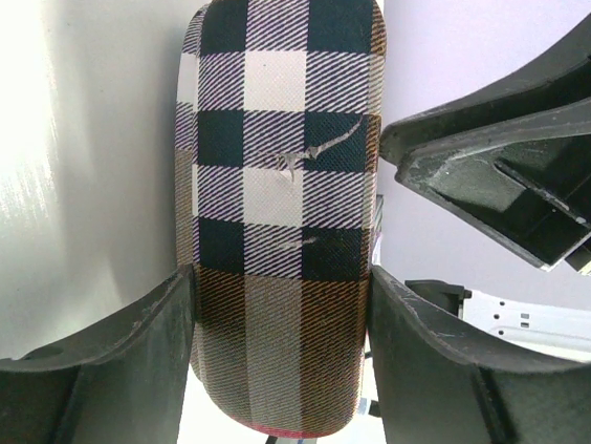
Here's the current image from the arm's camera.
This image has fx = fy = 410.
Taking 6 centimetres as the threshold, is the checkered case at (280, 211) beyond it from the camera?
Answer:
Yes
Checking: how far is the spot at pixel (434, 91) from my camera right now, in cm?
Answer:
Roughly 73.1 centimetres
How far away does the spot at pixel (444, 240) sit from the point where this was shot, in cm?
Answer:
Roughly 82.7 centimetres
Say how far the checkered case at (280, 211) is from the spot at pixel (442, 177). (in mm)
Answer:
Roughly 88 millimetres
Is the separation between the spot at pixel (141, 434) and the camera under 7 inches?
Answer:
Yes
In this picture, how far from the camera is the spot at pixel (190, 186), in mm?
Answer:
Roughly 137 millimetres
